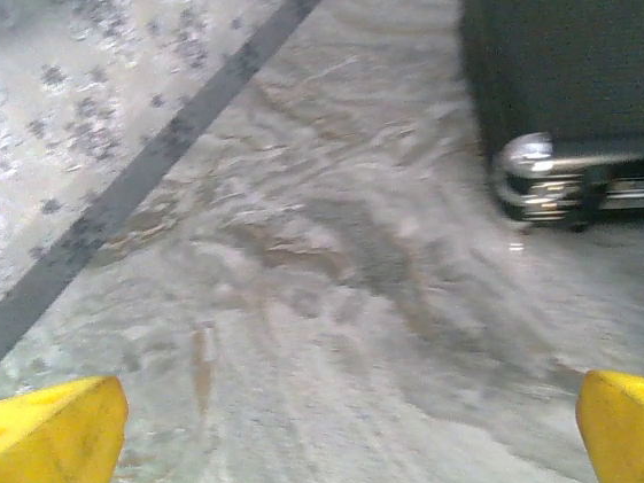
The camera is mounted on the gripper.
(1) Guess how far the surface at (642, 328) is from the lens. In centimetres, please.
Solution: 21.1 centimetres
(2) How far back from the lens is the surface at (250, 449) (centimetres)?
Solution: 21.5 centimetres
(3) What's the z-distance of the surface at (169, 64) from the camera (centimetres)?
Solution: 36.8 centimetres
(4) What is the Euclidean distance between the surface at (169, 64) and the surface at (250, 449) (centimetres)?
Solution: 30.1 centimetres
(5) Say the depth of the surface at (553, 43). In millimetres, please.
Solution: 240 millimetres
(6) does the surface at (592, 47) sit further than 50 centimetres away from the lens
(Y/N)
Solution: N
